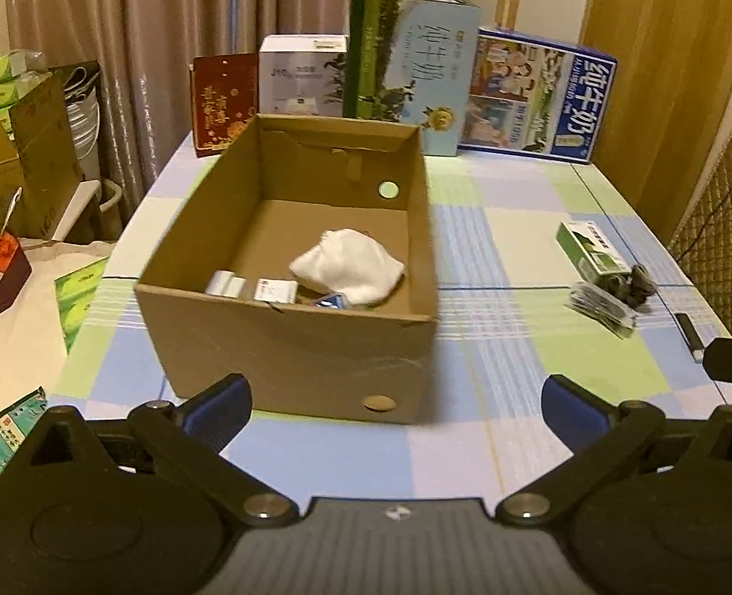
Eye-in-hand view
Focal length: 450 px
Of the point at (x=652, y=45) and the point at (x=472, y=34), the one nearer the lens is the point at (x=472, y=34).
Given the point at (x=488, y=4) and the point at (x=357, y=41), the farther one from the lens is the point at (x=488, y=4).
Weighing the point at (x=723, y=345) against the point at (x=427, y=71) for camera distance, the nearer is the point at (x=723, y=345).
